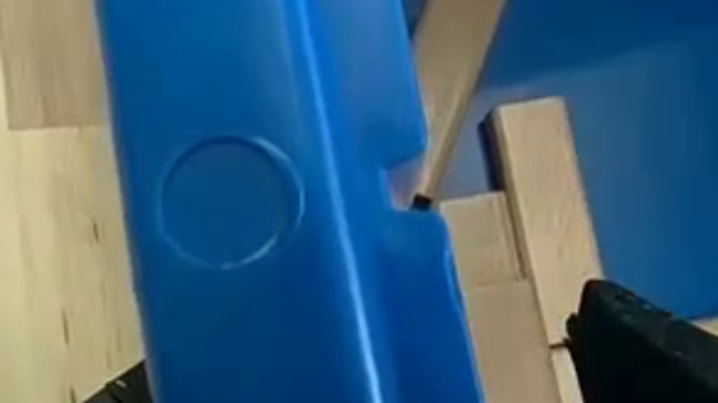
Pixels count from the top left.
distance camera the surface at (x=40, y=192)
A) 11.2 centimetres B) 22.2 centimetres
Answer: B) 22.2 centimetres
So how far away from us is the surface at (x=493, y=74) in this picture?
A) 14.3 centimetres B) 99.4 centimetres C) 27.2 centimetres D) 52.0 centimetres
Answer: C) 27.2 centimetres
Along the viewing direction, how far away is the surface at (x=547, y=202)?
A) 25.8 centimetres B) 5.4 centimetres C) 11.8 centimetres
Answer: A) 25.8 centimetres
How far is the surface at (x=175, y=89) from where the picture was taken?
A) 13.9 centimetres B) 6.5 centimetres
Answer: B) 6.5 centimetres
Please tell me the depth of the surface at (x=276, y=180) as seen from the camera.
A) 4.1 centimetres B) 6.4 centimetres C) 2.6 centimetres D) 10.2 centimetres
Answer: B) 6.4 centimetres
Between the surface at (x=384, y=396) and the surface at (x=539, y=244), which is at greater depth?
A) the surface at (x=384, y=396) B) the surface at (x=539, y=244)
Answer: B) the surface at (x=539, y=244)
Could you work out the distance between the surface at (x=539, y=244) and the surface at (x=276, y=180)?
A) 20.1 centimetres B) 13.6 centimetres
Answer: A) 20.1 centimetres
